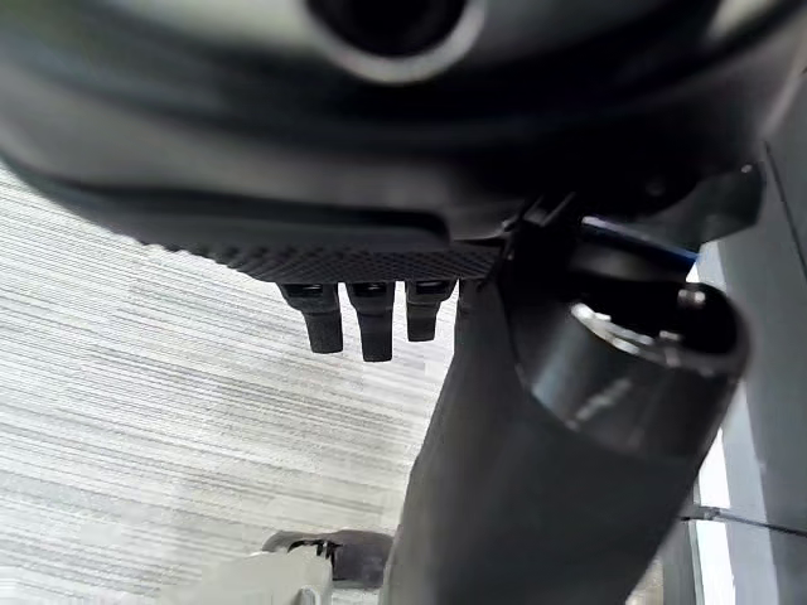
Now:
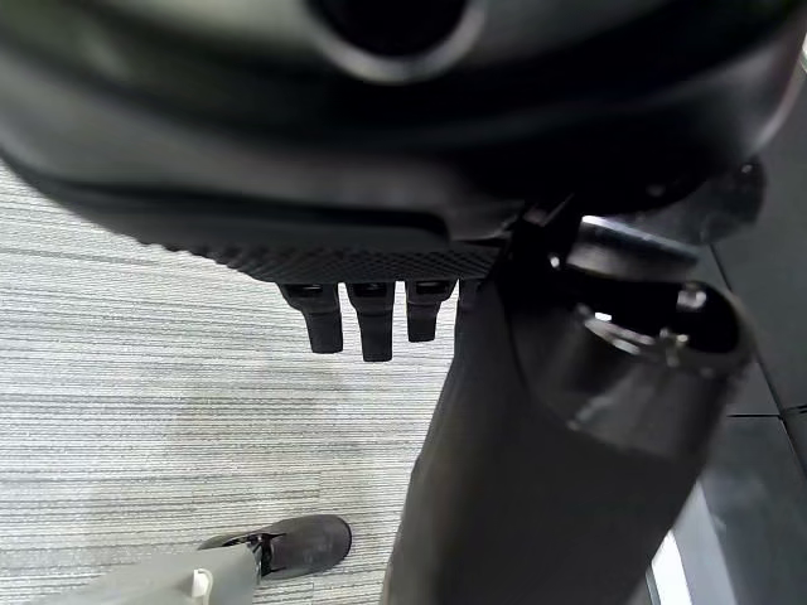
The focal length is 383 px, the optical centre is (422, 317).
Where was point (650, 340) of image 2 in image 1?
on the gripper
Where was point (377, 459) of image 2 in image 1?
hidden
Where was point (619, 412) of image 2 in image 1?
on the gripper
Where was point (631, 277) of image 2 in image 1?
on the gripper
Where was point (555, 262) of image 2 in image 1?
moved
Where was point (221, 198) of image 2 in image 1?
on the gripper
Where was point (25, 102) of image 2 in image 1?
on the gripper
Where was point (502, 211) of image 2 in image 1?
on the gripper
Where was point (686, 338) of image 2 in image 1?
on the gripper
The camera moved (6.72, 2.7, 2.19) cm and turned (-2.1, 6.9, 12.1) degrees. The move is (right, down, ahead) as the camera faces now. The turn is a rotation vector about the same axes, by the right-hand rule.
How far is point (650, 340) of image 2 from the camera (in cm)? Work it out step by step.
Same point in image 1: it moves with the camera, so can't triangulate
Depth by eye ≈ 6.7 cm
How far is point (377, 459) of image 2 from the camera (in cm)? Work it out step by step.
Same point in image 1: hidden, so can't triangulate
Depth by eye ≈ 52.3 cm
